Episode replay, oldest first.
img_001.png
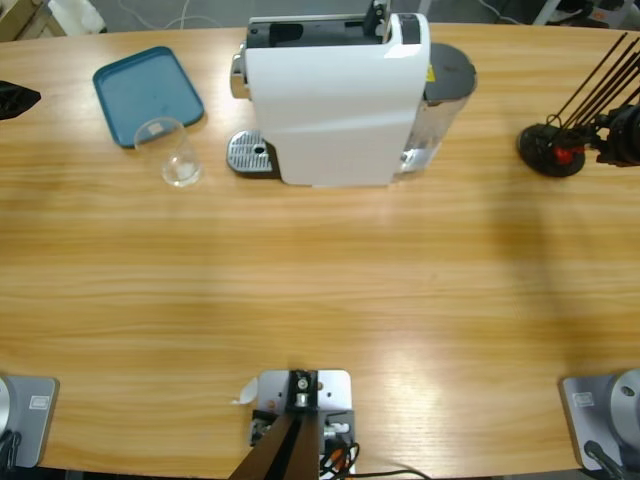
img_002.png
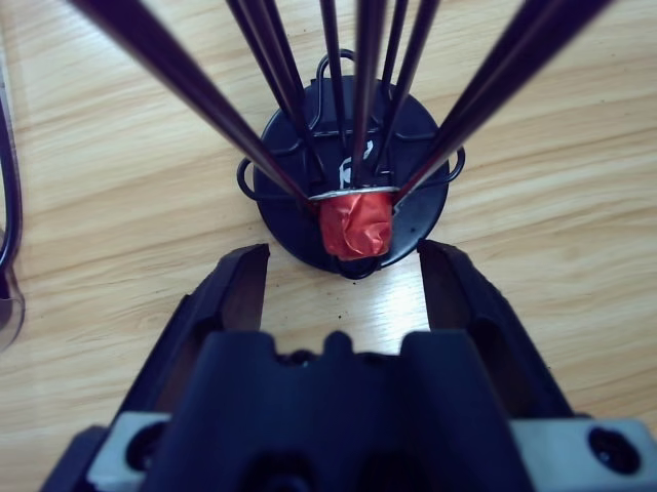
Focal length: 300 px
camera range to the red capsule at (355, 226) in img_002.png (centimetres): 12.3
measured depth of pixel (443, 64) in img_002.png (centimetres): 17.5
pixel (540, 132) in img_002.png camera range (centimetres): 17.6
